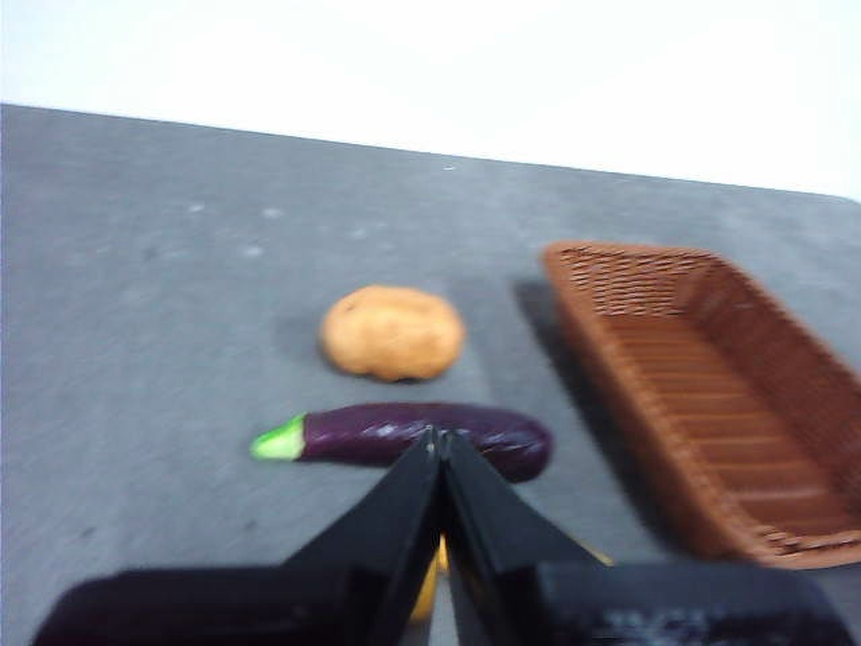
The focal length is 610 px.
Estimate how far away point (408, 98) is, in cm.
74.5
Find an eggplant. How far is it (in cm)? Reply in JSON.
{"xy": [366, 434], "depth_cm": 33.7}
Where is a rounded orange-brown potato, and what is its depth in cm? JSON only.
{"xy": [386, 333], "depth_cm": 38.8}
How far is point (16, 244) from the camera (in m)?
0.45
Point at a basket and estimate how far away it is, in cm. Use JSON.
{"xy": [736, 409], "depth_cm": 46.6}
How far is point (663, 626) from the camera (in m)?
0.05
